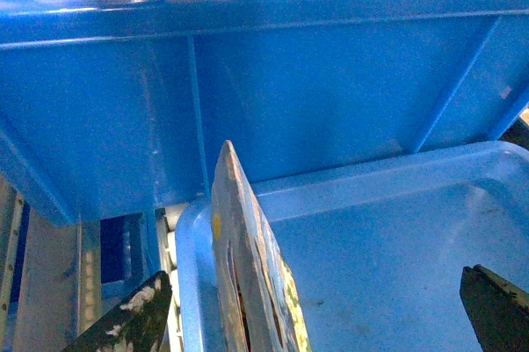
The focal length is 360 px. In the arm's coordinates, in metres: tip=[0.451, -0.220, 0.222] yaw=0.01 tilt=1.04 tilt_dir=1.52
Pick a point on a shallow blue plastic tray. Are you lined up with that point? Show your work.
Shallow blue plastic tray: at (378, 237)
Going straight down, the gripper lands at: (281, 348)
Offset right in the picture ≈ 0.085 m
Offset up in the picture ≈ 0.091 m
Picture right, in the arm's axes = (cos(yaw), sin(yaw)) = (cos(0.01), sin(0.01)) = (1.000, 0.010)
Picture up, in the arm's axes = (-sin(yaw), cos(yaw)) = (-0.010, 1.000)
Move = offset right · picture right + offset up · picture up = 0.085 · (1.000, 0.010) + 0.091 · (-0.010, 1.000) = (0.084, 0.092) m
New position = tip + move = (0.451, -0.220) + (0.084, 0.092) = (0.535, -0.128) m
Distance to move = √(0.084² + 0.092²) = 0.125 m
Lined up (within 0.02 m)? 0.125 ≥ 0.02, so no
